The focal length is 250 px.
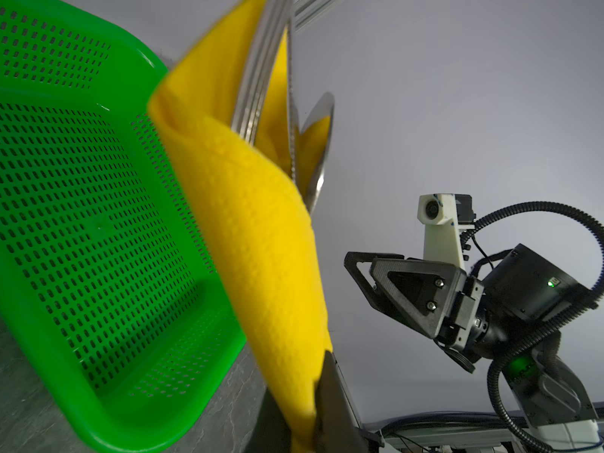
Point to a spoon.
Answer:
(318,149)

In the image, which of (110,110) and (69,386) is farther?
(110,110)

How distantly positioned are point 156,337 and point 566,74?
0.808 meters

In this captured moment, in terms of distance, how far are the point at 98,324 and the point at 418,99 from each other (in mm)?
662

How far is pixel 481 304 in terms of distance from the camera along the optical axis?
28.0 centimetres

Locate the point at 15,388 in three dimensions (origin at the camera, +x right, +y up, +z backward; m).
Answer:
(-0.227, -0.119, -0.198)

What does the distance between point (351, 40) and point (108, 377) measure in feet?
2.270

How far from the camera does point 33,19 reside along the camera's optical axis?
0.711 ft

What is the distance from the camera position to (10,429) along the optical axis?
0.622ft

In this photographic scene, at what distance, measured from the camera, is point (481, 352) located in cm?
28.2

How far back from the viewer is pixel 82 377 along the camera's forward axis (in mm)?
164

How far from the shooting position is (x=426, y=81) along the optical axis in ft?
1.813

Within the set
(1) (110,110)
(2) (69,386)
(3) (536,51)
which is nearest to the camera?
(2) (69,386)

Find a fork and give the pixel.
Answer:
[264,78]

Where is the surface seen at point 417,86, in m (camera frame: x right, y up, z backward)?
(0.253, 0.287, -0.559)

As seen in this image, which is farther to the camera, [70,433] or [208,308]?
[208,308]

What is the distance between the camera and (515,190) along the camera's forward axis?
1.822 feet

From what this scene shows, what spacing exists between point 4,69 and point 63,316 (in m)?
0.225

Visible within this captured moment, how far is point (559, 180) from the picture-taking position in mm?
531
